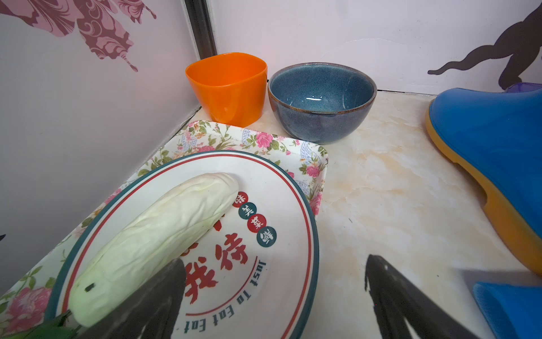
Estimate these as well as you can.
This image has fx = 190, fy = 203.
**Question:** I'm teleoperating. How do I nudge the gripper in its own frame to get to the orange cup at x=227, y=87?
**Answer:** 0.057 m left, 0.059 m up, 0.190 m forward

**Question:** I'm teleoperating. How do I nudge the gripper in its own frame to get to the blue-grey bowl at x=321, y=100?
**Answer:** 0.076 m right, 0.035 m up, 0.246 m forward

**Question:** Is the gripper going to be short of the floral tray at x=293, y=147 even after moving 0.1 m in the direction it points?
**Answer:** Yep

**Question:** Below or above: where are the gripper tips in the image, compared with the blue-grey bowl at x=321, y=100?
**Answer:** Below

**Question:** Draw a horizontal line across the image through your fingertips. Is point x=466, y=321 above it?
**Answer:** Nope

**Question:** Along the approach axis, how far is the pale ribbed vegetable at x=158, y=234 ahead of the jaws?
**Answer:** About 0.033 m

